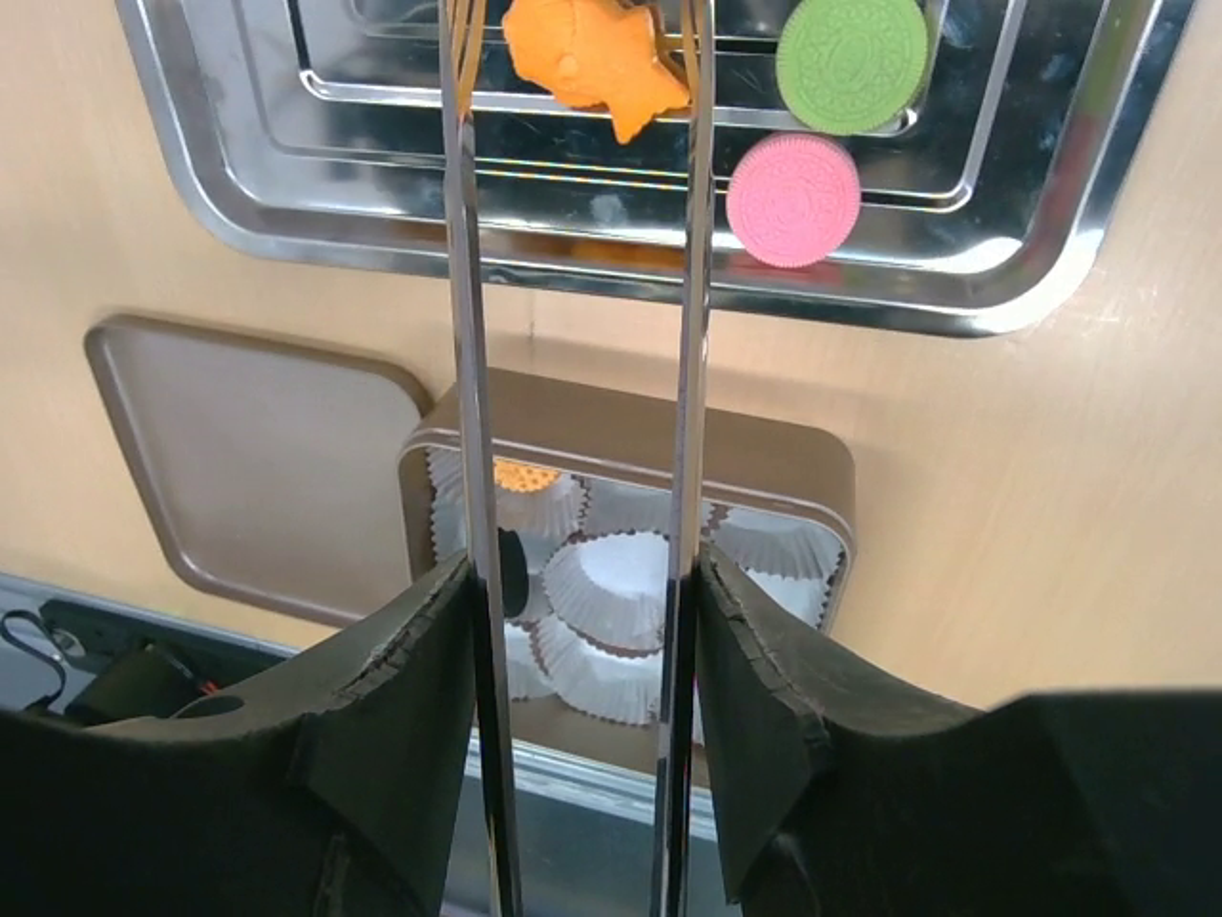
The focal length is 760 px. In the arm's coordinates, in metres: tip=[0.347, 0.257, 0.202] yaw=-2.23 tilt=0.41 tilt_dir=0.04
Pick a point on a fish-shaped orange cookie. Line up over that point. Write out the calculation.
Fish-shaped orange cookie: pixel (587, 48)
Going straight down, the gripper lands at: (716, 295)
Offset right in the picture: about -0.043 m
Offset up in the picture: about 0.082 m
Picture right, in the arm's axes = (cos(yaw), sin(yaw)) = (cos(-2.23), sin(-2.23)) = (-0.612, -0.790)
Picture up, in the arm's axes = (-sin(yaw), cos(yaw)) = (0.790, -0.612)
Move = offset right * picture right + offset up * picture up = -0.043 * (-0.612, -0.790) + 0.082 * (0.790, -0.612) = (0.091, -0.016) m
New position = tip + move = (0.347, 0.257) + (0.091, -0.016) = (0.438, 0.241) m
Length of the move = sqrt(0.091^2 + (-0.016)^2) = 0.092 m
Lined up already (within 0.02 m)? 0.092 >= 0.02, so no
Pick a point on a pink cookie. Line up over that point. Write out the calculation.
Pink cookie: pixel (795, 190)
Going straight down, the gripper lands at: (716, 295)
Offset right in the picture: about 0.024 m
Offset up in the picture: about 0.039 m
Picture right, in the arm's axes = (cos(yaw), sin(yaw)) = (cos(-2.23), sin(-2.23)) = (-0.612, -0.790)
Picture up, in the arm's axes = (-sin(yaw), cos(yaw)) = (0.790, -0.612)
Move = offset right * picture right + offset up * picture up = 0.024 * (-0.612, -0.790) + 0.039 * (0.790, -0.612) = (0.016, -0.043) m
New position = tip + move = (0.347, 0.257) + (0.016, -0.043) = (0.363, 0.214) m
Length of the move = sqrt(0.016^2 + (-0.043)^2) = 0.046 m
Lined up already (within 0.02 m)? 0.046 >= 0.02, so no
